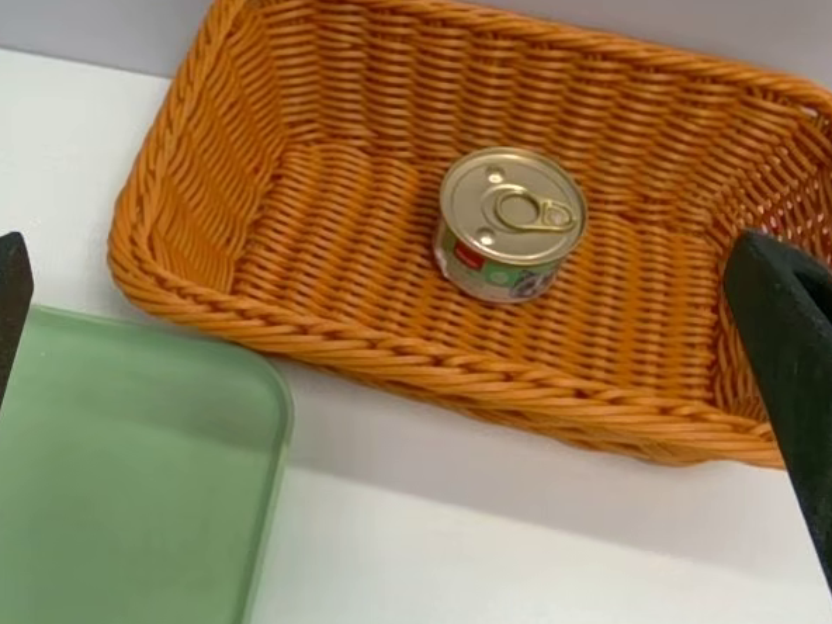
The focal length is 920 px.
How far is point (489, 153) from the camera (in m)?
0.430
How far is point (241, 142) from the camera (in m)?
0.435
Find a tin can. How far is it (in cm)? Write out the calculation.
Pixel: (510, 221)
Edge pixels: (503, 302), (518, 148)
Apparent size = sqrt((518 - 503)^2 + (302 - 148)^2) = 155 px
Physical size: about 7.5 cm
Depth = focal length * physical size / apparent size = 920 * 7.5 / 155 = 44.5 cm
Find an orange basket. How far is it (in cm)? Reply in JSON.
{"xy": [288, 212], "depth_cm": 45.0}
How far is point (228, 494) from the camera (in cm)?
37.9
